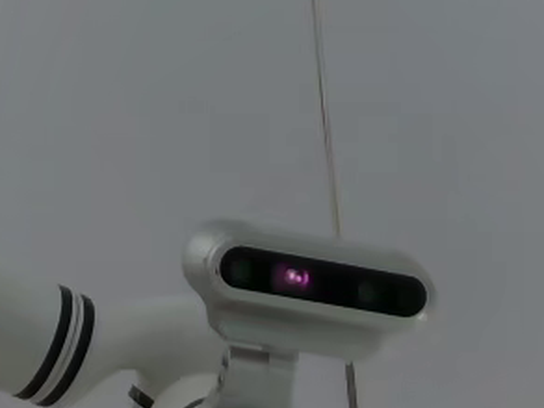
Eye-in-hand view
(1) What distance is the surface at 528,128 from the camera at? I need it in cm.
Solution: Its depth is about 78.9 centimeters.
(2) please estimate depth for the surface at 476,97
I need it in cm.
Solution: I'd estimate 78.7 centimeters.
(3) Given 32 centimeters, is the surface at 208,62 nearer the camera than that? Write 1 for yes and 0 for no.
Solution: 0
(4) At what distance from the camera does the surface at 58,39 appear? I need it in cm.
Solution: Maybe 77.2 centimeters.
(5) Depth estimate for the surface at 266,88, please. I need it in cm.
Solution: Looks like 78.0 centimeters.
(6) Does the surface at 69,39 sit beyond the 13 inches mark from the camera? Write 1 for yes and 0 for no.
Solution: 1
